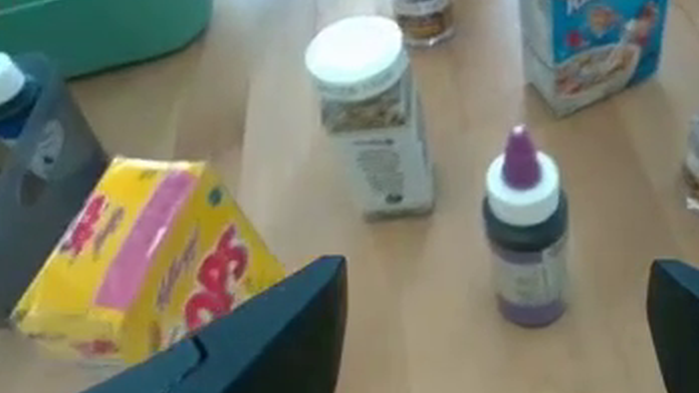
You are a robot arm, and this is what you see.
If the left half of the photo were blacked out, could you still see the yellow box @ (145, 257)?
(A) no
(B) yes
A
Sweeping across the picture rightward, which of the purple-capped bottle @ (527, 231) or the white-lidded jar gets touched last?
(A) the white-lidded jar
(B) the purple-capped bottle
B
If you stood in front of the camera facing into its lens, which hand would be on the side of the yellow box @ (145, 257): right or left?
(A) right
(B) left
A
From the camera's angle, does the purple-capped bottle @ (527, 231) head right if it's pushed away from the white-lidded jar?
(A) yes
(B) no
A
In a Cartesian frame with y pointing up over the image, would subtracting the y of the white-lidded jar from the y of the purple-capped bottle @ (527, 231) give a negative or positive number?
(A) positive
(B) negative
B
